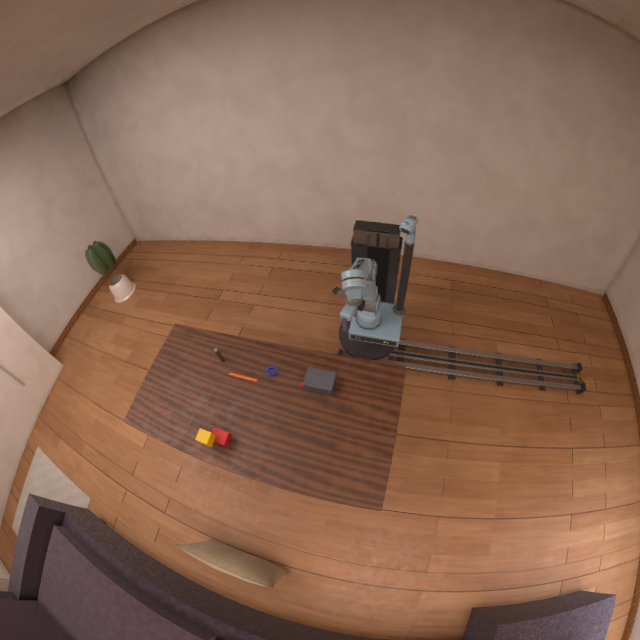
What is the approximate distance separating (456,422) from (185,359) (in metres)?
1.79

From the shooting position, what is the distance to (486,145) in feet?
5.69

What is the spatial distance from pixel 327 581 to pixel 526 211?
323.0 centimetres

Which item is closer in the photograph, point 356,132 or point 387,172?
point 356,132

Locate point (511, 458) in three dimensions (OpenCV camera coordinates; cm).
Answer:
(134.0, 96.9, 156.3)

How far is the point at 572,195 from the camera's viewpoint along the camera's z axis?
1703 mm

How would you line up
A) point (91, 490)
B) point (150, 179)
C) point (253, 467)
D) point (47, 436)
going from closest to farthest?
point (253, 467) → point (91, 490) → point (47, 436) → point (150, 179)

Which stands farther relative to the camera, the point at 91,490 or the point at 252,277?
the point at 252,277

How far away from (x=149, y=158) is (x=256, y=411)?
3.08m

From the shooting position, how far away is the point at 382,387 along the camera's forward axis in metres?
1.22

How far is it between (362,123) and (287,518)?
2.88 metres

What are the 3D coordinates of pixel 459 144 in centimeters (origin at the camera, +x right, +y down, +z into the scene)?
(109.8, -138.1, 181.4)

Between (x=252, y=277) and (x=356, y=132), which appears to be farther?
(x=252, y=277)

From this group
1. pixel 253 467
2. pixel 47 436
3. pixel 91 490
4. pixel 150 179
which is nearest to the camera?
pixel 253 467

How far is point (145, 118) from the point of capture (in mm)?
2125

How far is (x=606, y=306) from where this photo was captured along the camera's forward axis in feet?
7.11

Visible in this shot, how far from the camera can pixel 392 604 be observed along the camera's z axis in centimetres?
110.5

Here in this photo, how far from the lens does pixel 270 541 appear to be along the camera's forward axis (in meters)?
1.44

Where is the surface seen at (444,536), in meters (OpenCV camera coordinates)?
(0.775, 1.348, 1.340)

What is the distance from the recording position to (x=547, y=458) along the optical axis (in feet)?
4.89

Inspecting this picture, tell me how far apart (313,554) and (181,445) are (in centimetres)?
107.6

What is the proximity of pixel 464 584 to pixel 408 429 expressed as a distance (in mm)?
1183

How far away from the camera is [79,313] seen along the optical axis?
9.480 feet
